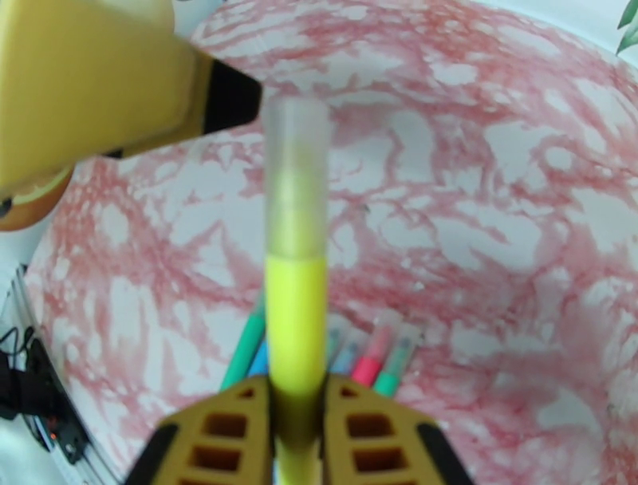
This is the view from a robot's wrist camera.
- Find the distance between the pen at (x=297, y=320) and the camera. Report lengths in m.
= 0.074
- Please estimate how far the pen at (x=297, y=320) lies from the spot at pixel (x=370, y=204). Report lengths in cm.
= 19.3
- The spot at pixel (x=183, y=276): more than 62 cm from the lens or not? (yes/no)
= no
